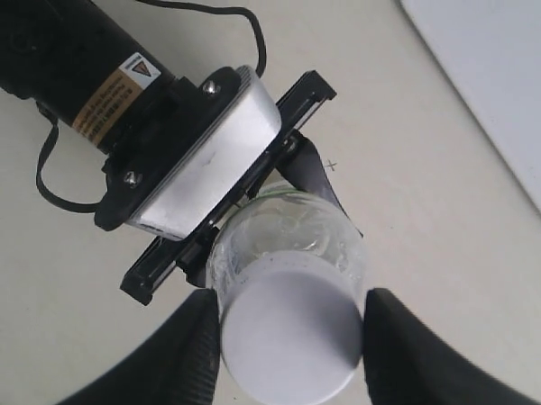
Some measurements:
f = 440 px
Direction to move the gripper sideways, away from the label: right.
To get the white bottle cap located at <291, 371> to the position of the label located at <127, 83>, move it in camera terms 76mm left, 94mm up and 109mm forward.
